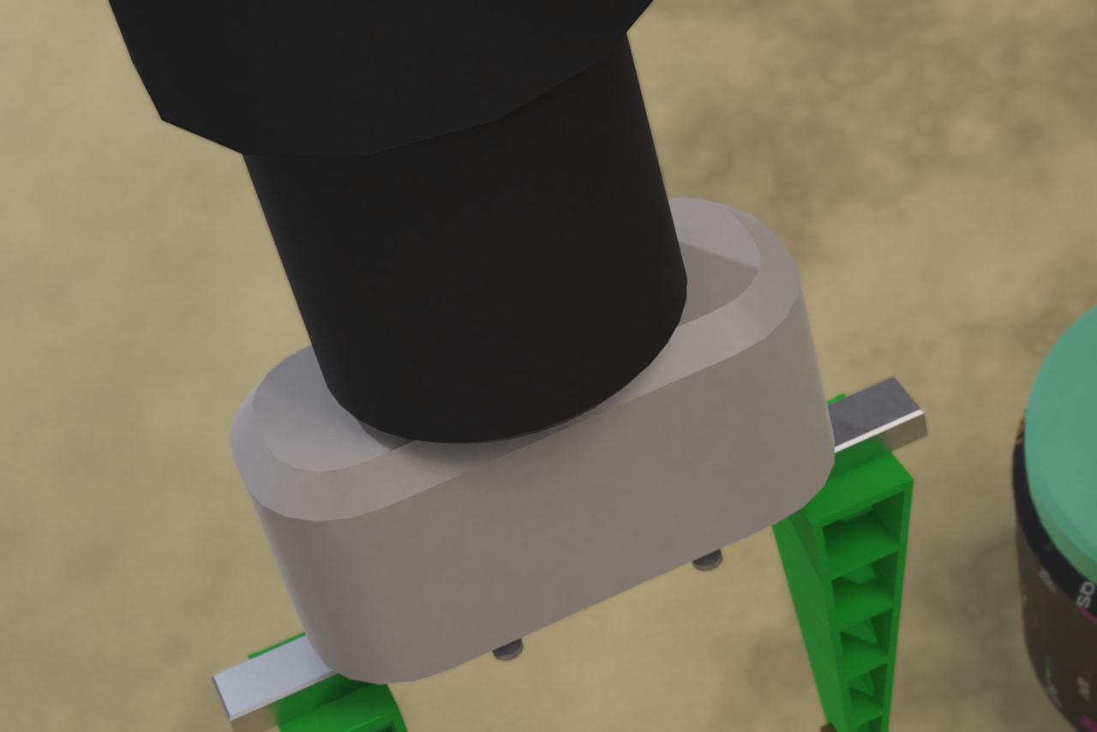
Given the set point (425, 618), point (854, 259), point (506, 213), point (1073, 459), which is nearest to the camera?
point (506, 213)

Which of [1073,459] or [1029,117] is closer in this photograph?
[1073,459]

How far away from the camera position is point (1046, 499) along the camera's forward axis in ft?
1.774

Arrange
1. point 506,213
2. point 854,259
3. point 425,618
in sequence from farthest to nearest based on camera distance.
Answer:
1. point 854,259
2. point 425,618
3. point 506,213

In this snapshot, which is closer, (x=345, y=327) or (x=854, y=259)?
(x=345, y=327)

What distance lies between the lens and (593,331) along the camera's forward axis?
0.367 metres

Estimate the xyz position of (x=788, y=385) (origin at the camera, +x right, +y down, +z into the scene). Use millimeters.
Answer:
(36, 3, 397)

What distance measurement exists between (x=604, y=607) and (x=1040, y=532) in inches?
5.35

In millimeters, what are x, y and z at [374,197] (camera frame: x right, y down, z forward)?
(-23, -22, 347)

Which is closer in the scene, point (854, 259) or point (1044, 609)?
point (1044, 609)

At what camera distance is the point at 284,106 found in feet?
1.077

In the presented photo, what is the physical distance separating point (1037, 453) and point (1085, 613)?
0.115 feet

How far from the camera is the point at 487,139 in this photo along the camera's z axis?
0.342 metres

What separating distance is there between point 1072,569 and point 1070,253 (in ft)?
0.495

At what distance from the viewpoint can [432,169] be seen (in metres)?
0.343

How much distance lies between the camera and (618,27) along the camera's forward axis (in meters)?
0.336

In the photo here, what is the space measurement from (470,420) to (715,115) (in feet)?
1.187

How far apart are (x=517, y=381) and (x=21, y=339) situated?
0.386m

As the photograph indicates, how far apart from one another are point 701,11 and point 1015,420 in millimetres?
155

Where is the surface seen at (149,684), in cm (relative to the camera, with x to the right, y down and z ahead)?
(-10.0, 7.9, 66.7)

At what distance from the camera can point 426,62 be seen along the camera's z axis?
1.059 ft

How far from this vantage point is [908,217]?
69.4 centimetres

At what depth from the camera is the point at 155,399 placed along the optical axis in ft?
2.325
